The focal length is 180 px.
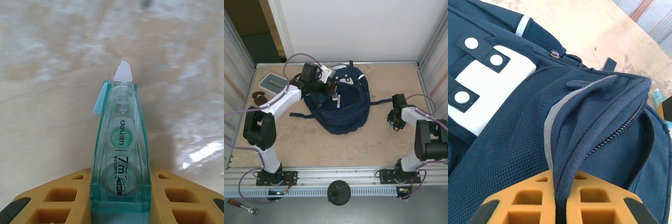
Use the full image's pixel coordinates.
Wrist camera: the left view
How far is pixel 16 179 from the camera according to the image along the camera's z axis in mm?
106

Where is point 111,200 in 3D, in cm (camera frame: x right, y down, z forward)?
(0.0, 3.5, 7.3)

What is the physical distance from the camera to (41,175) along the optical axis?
0.104m

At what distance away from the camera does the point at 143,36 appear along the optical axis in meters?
0.085

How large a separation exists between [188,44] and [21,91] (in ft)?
0.285

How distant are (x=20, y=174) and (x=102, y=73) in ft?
0.241

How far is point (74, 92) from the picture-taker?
0.308 ft

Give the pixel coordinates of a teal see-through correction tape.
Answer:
[121,154]

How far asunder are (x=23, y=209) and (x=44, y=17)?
0.083 m

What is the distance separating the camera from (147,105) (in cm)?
9.0

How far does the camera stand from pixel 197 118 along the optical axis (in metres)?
0.088

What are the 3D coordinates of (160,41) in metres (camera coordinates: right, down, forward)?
(0.023, -0.033, 0.084)

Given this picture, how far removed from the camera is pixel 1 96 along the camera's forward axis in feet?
0.325

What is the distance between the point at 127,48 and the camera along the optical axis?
0.285ft

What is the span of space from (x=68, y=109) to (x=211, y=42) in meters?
0.077
